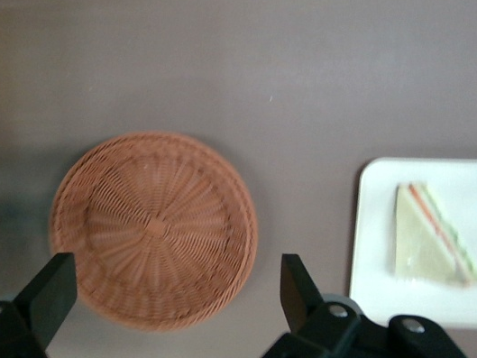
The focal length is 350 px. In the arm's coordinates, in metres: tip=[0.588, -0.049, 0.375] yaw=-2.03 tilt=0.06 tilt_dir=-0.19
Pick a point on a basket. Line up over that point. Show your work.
Basket: at (155, 227)
Where the gripper would land: (200, 159)
Offset right in the image: about -0.070 m
Offset up in the image: about -0.108 m
Image right, in the arm's axes = (cos(yaw), sin(yaw)) = (cos(-2.03), sin(-2.03)) = (-0.443, -0.896)
Image up, in the arm's axes = (-sin(yaw), cos(yaw)) = (0.896, -0.443)
Move = offset right * image right + offset up * image up = -0.070 * (-0.443, -0.896) + (-0.108) * (0.896, -0.443) = (-0.066, 0.111) m
Goal = tip + move = (0.588, -0.049) + (-0.066, 0.111) = (0.522, 0.062) m
Distance to move = sqrt((-0.066)^2 + 0.111^2) = 0.129 m
Lined up before moving (within 0.02 m)? 0.129 >= 0.02, so no
